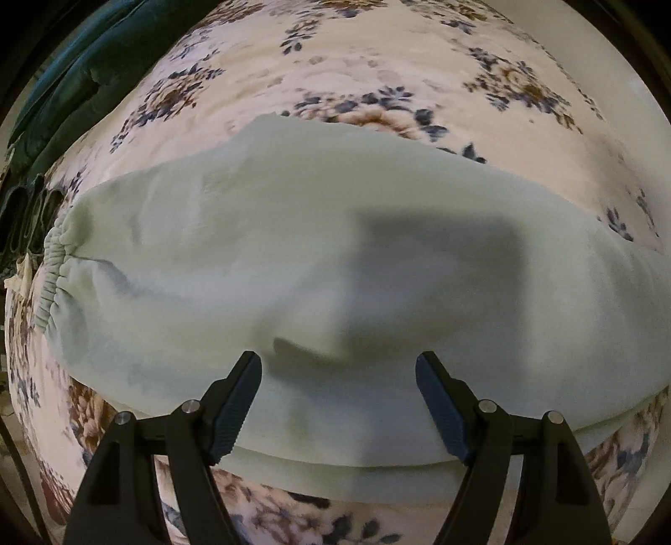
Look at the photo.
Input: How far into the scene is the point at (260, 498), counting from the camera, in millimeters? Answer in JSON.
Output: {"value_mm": 152}
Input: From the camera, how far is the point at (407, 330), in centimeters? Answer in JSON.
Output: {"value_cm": 16.2}
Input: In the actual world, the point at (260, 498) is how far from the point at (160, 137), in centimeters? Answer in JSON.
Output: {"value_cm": 43.4}
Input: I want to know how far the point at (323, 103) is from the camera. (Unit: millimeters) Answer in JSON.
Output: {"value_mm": 223}
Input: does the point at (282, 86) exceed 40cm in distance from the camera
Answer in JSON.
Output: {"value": false}
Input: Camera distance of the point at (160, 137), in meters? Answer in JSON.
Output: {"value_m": 0.249}
